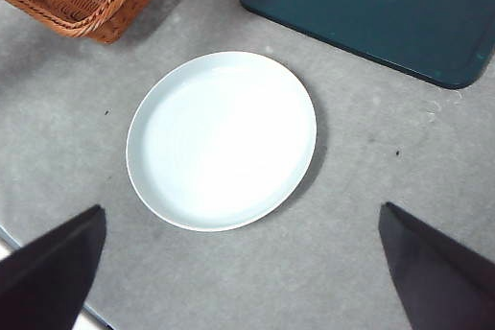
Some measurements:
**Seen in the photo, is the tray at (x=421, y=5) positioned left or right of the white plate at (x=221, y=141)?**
right

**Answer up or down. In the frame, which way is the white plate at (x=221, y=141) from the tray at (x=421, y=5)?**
down

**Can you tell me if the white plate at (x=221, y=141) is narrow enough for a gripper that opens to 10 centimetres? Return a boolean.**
false

